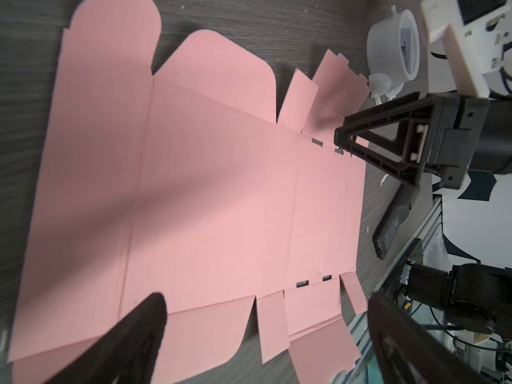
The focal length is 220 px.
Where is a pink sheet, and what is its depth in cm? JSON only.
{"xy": [195, 202], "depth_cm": 15.3}
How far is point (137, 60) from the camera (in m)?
0.126
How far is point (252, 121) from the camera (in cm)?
18.1
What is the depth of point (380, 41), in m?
0.290
